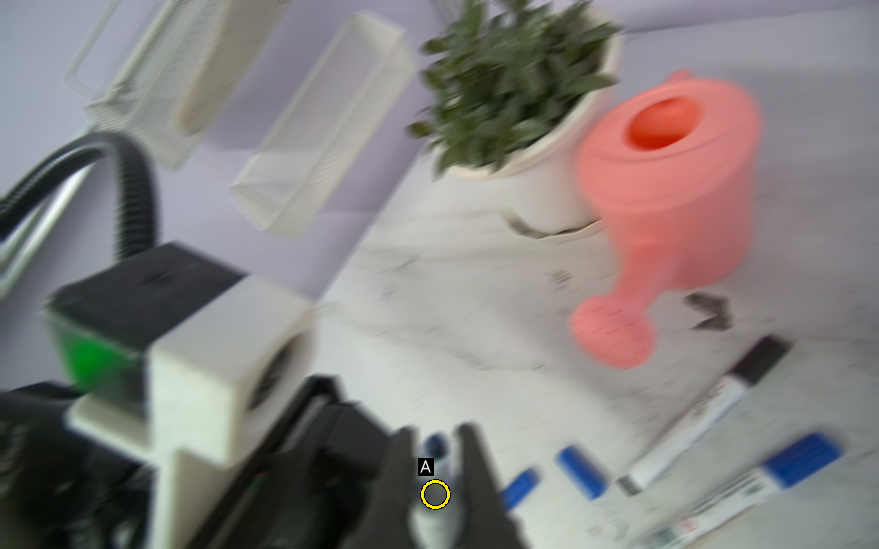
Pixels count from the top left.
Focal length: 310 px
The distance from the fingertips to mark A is 21 mm.
